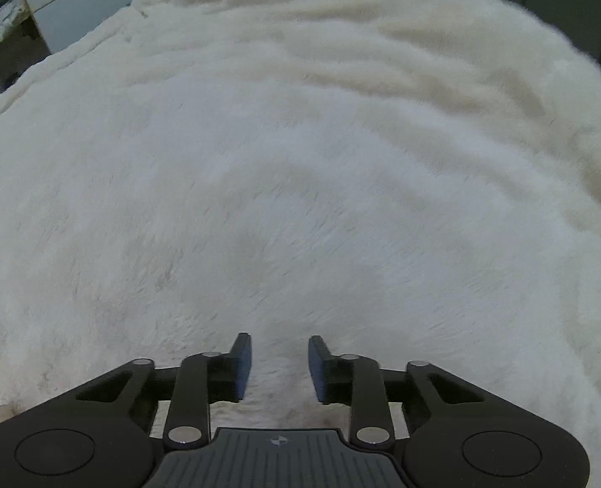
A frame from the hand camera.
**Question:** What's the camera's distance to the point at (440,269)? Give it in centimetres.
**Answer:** ~19.3 cm

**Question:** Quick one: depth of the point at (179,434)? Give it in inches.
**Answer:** ~2.2 in

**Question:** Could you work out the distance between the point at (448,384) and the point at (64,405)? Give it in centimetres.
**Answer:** ~11.0 cm

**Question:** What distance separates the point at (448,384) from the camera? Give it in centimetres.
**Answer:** ~8.4 cm

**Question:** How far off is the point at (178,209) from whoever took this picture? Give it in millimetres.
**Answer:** ~231 mm

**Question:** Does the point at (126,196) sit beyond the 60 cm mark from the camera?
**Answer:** no

